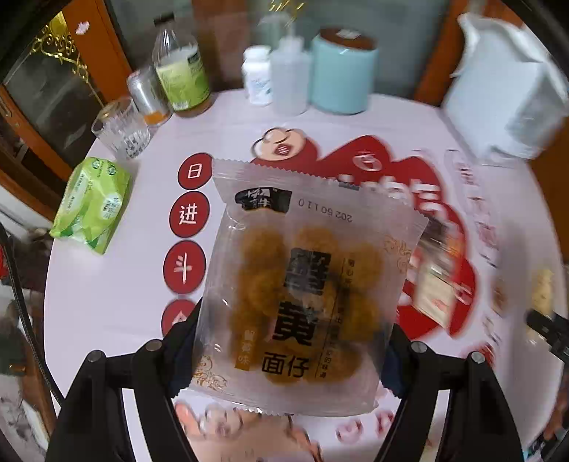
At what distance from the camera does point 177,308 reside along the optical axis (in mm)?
222

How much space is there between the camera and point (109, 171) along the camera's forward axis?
0.810 ft

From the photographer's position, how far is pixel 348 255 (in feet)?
0.281

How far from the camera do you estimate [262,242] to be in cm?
8.7

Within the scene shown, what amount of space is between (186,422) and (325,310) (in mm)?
242

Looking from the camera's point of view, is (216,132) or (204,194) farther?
(216,132)

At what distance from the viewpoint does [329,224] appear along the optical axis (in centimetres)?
8.9

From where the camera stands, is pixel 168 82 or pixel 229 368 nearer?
pixel 229 368

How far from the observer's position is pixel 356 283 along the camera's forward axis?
0.083 metres

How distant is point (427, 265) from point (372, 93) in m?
0.365

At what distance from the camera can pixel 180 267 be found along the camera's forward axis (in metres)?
0.240

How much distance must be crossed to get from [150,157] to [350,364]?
14.84 inches

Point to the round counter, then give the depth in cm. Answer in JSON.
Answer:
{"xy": [113, 287], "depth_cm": 22.6}

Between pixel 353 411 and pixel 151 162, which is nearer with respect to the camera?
pixel 353 411

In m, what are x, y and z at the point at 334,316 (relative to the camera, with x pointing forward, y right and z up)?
(0.078, 0.019, -0.031)

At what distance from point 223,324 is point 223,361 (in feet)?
0.049

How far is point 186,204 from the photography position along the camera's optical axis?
27.2 cm

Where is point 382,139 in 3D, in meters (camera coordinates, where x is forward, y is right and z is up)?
(0.326, 0.160, 0.152)
